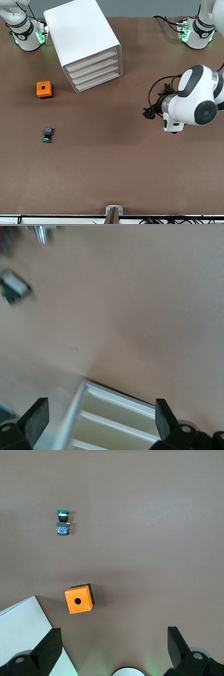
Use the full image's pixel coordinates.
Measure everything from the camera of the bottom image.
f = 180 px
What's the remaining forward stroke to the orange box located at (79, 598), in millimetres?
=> ~412 millimetres
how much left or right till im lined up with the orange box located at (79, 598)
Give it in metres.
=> left 0.137 metres
